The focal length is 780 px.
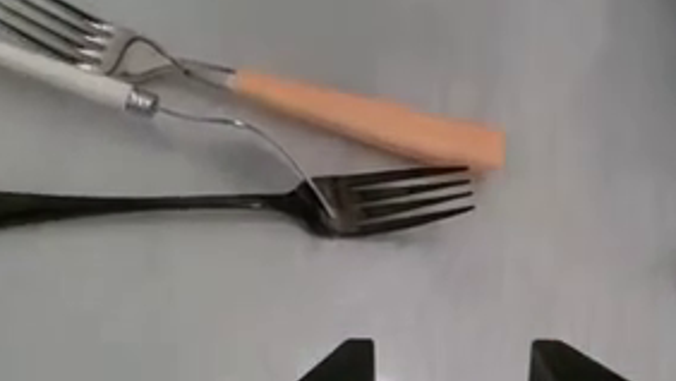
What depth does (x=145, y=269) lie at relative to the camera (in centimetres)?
27.7

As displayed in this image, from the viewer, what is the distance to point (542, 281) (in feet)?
1.009

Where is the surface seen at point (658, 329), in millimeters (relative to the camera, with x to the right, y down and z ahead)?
(131, 57, 309)

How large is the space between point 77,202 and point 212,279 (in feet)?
0.176

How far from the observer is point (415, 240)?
303 mm

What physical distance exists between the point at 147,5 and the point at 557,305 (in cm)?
20.3

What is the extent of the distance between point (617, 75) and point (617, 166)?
48mm

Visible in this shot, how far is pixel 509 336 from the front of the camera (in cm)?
29.5

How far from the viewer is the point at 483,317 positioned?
29.6cm

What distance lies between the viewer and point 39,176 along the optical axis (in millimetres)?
284

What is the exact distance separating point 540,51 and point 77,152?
203 mm

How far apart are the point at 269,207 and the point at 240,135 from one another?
3.3 centimetres

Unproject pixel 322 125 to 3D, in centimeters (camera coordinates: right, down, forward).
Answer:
(-0.6, -2.5, 30.6)

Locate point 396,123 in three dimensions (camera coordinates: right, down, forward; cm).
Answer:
(2.3, -2.6, 30.4)

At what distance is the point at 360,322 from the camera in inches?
11.24

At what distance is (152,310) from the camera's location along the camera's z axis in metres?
0.272

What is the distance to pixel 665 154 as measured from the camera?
0.345 metres

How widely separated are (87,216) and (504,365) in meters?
0.162
